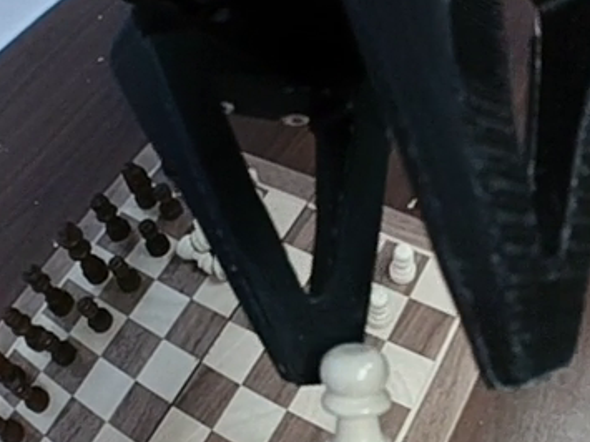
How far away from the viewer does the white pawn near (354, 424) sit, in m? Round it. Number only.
0.09
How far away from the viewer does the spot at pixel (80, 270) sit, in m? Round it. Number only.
0.36
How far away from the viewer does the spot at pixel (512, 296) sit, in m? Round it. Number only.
0.06
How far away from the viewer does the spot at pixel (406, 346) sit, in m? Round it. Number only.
0.30
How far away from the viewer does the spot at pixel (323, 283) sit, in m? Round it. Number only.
0.11
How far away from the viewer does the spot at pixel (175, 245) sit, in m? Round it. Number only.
0.36
